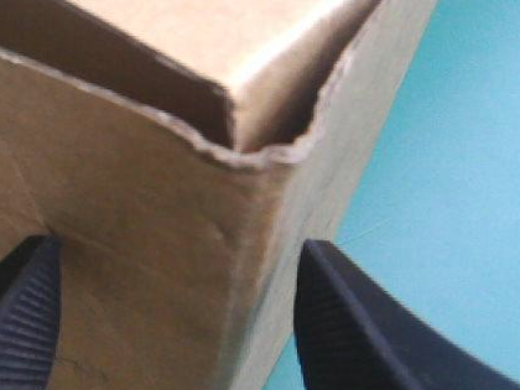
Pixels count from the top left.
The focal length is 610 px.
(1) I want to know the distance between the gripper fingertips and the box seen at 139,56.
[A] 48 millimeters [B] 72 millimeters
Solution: A
